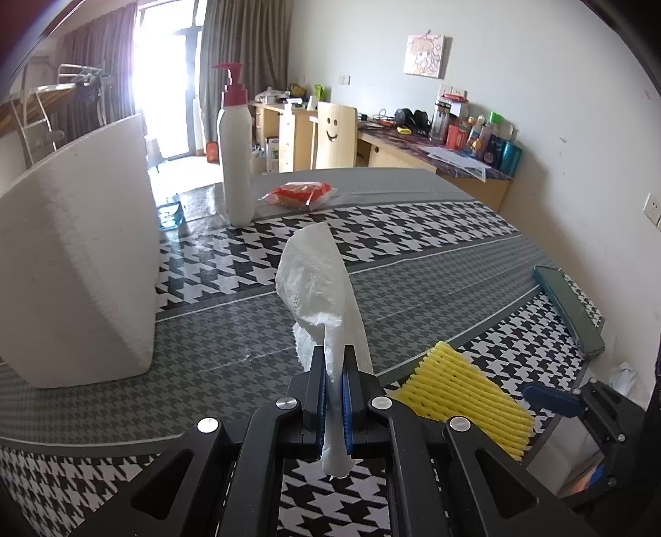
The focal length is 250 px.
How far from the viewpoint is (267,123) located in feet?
6.718

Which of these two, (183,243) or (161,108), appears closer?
(183,243)

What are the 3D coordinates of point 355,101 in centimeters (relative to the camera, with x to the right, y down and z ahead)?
(18.7, -148.9, 163.8)

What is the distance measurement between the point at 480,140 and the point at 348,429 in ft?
3.987

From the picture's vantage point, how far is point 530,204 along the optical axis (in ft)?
2.690

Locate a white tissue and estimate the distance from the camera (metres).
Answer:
(317, 281), 0.127 metres

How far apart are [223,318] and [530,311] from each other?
1.081 ft

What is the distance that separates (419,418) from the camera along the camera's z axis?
0.073 metres

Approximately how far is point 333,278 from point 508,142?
1.152 m

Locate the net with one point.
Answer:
[462,405]

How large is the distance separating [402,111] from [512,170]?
615 millimetres

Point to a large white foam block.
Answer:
(78, 256)

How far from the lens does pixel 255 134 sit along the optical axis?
2422mm

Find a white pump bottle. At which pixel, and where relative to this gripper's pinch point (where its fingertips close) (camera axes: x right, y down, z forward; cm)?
(235,153), offset (-10.4, -17.8, 10.1)

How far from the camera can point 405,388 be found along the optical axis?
0.155m

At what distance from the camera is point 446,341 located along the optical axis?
199 millimetres

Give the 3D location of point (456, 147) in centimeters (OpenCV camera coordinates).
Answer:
(56.7, -63.8, 93.3)

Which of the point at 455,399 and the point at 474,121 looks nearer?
the point at 455,399

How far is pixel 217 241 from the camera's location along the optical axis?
0.267m

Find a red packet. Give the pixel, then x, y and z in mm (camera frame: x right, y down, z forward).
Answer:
[299,194], at (-44, -124, 323)

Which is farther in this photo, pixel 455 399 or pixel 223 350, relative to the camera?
pixel 223 350

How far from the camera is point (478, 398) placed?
145 mm
